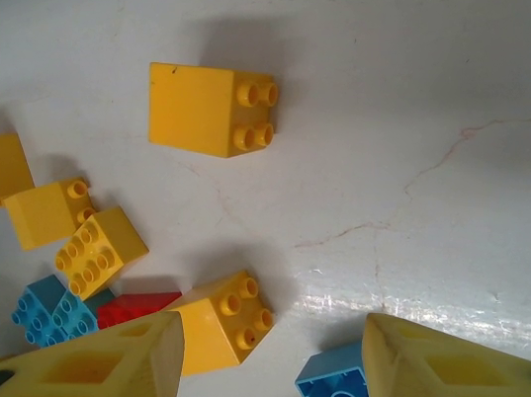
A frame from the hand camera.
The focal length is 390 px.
The correct sideways move for the gripper to avoid the yellow lego at column 225, row 322 is to the right.
To avoid the blue lego at column 339, row 394, the gripper should sidestep left.
The vertical direction in the picture that takes the blue lego at column 339, row 394 to the yellow lego at column 225, row 322 is up.
